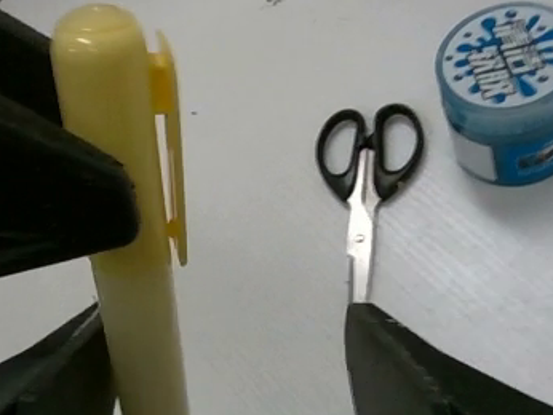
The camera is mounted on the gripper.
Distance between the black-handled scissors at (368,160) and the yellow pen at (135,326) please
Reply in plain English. The actual distance between the black-handled scissors at (368,160) and the yellow pen at (135,326) is close to 28.3 centimeters.
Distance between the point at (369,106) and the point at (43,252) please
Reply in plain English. The actual distance between the point at (369,106) and the point at (43,252) is close to 32.8 centimeters.
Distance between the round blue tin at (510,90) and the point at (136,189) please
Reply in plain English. The actual distance between the round blue tin at (510,90) and the point at (136,189) is close to 23.6 centimeters.
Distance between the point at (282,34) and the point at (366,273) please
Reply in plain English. The actual distance between the point at (282,34) and the point at (366,273) is close to 20.1 centimeters.
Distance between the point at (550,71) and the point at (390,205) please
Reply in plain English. The actual distance between the point at (550,71) and the point at (390,205) is close to 11.2 centimeters.
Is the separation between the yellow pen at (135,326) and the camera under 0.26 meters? yes
